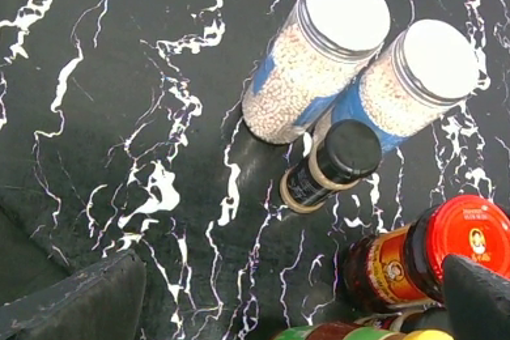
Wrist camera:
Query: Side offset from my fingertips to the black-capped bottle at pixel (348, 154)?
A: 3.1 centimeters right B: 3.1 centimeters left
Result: A: 3.1 centimeters right
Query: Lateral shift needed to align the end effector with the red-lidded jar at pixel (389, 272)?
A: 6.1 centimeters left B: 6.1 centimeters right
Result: B: 6.1 centimeters right
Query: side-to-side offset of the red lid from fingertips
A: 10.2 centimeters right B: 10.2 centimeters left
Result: A: 10.2 centimeters right
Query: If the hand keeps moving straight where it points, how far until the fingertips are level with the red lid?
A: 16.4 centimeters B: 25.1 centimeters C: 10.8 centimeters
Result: C: 10.8 centimeters
